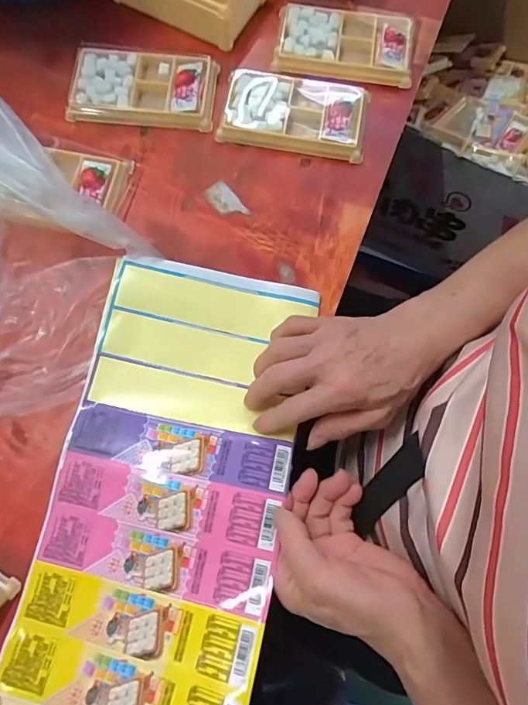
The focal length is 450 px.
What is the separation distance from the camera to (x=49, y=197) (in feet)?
1.155

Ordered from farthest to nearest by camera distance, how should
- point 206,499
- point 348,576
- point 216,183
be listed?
point 216,183
point 206,499
point 348,576

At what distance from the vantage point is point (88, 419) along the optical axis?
352mm

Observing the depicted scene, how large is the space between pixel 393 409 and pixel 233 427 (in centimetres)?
12.2

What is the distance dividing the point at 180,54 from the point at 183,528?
0.442m

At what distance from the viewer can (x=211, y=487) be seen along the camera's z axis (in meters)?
0.326

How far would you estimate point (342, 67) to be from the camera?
444mm

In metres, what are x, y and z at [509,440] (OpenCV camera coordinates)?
(0.123, 0.044, 0.226)

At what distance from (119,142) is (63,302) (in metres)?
0.169

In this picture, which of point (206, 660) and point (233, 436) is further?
point (233, 436)

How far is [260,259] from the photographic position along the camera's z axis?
396 millimetres

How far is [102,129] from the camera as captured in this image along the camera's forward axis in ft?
1.397

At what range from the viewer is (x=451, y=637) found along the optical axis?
0.263m

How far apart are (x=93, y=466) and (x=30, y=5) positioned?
45.9cm

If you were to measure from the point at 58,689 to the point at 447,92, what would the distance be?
878 mm

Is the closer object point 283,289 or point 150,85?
point 283,289

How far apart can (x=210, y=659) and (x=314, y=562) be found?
0.311 ft

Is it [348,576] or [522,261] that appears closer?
[348,576]

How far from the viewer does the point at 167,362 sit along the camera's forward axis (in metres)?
0.369

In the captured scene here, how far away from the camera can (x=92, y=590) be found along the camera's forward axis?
318 mm

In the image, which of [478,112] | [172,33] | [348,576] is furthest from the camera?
[478,112]

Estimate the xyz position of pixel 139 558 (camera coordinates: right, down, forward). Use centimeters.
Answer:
(-9.0, 14.8, 32.0)

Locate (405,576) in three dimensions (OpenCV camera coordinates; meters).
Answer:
(0.092, 0.145, 0.291)
